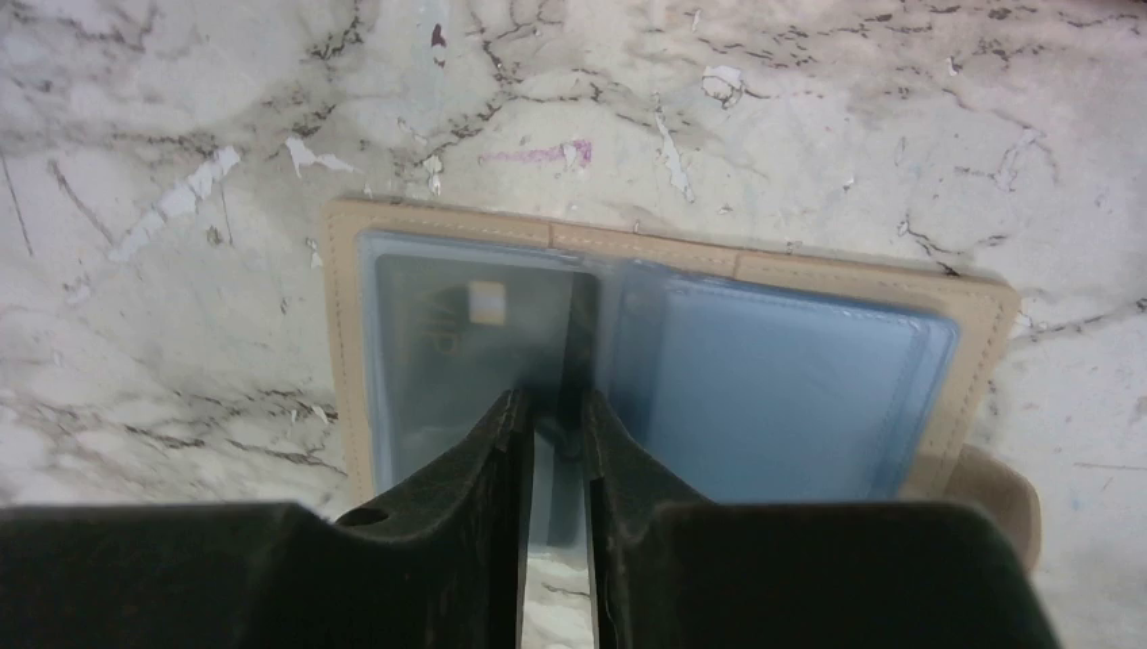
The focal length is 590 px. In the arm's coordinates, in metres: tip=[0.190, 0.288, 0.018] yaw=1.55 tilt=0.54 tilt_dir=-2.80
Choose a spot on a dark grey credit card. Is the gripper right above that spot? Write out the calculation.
Dark grey credit card: at (447, 358)
Going straight down, the gripper lands at: (559, 396)
Error right in the image ≈ -0.030 m
Error up in the image ≈ 0.008 m
Image right, in the arm's axes = (cos(yaw), sin(yaw)) = (cos(1.55), sin(1.55)) = (0.021, 1.000)
Image up, in the arm's axes = (-sin(yaw), cos(yaw)) = (-1.000, 0.021)
Move = error right × image right + error up × image up = -0.030 × (0.021, 1.000) + 0.008 × (-1.000, 0.021) = (-0.009, -0.030) m
New position = tip + move = (0.190, 0.288) + (-0.009, -0.030) = (0.181, 0.258) m
Length of the move = √((-0.009)² + (-0.030)²) = 0.031 m
Lined up (within 0.02 m)? 0.031 ≥ 0.02, so no
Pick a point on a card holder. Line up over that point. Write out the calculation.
Card holder: at (785, 394)
Going straight down, the gripper lands at: (559, 396)
Error right in the image ≈ 0.056 m
Error up in the image ≈ 0.006 m
Image right, in the arm's axes = (cos(yaw), sin(yaw)) = (cos(1.55), sin(1.55)) = (0.021, 1.000)
Image up, in the arm's axes = (-sin(yaw), cos(yaw)) = (-1.000, 0.021)
Move = error right × image right + error up × image up = 0.056 × (0.021, 1.000) + 0.006 × (-1.000, 0.021) = (-0.005, 0.056) m
New position = tip + move = (0.190, 0.288) + (-0.005, 0.056) = (0.185, 0.344) m
Length of the move = √((-0.005)² + 0.056²) = 0.056 m
Lined up already (within 0.02 m)? 0.056 ≥ 0.02, so no
